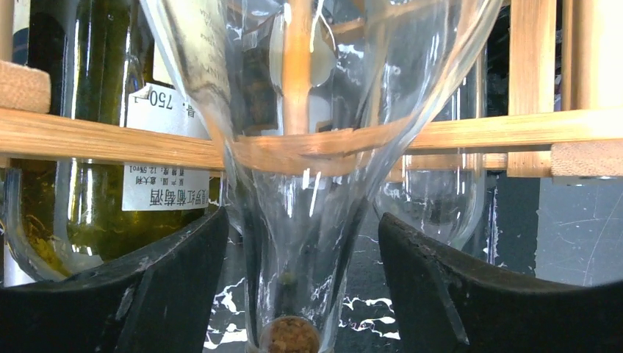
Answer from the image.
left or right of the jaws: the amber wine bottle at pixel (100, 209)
left
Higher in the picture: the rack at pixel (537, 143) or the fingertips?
the rack at pixel (537, 143)
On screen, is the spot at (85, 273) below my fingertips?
yes
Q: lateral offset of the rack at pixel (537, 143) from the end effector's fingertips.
2.6 inches to the right
